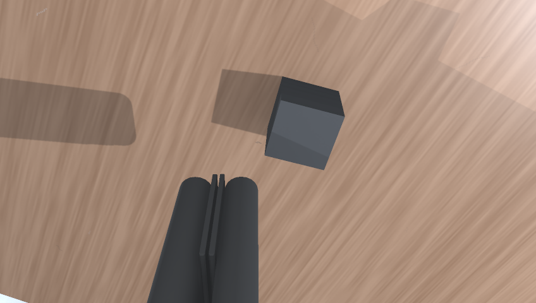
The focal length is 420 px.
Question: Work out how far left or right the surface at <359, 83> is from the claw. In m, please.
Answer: Right: 0.044 m.

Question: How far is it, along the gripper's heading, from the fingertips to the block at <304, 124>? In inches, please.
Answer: 0.8 in.

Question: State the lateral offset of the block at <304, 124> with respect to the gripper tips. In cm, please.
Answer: Right: 2.4 cm.

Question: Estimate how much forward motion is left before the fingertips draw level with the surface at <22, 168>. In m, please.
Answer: 0.049 m.

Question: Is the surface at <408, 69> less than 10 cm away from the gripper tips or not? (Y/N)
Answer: Y.

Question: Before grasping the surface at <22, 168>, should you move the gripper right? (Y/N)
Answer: N.

